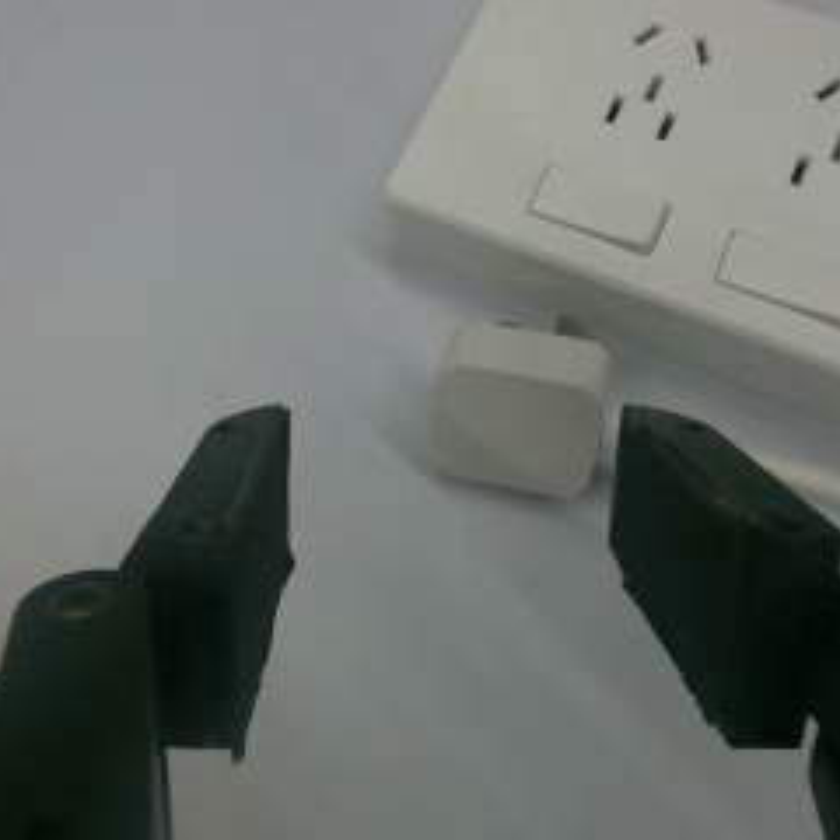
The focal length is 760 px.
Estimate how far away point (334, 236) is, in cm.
20.8
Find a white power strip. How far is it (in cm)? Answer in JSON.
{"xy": [838, 194], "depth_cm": 16.8}
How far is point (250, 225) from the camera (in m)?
0.212
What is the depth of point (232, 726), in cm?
7.4
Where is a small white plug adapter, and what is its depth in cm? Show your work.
Location: (519, 411)
Opposite edges: (504, 488), (536, 330)
Size in the image = √((536 − 504)² + (488 − 330)²) = 161 px
Physical size ≈ 3.6 cm
Distance from the camera = focal length × physical size / size in the image = 760 × 3.6 / 161 = 17.0 cm
